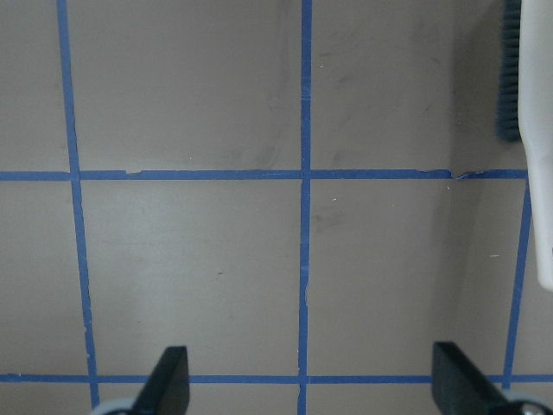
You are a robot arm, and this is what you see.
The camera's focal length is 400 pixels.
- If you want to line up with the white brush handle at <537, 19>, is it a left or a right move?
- My answer: right.
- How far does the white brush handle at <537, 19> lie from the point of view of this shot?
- It's roughly 34.3 cm from the lens.
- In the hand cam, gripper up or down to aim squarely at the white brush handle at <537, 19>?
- Looks like up.
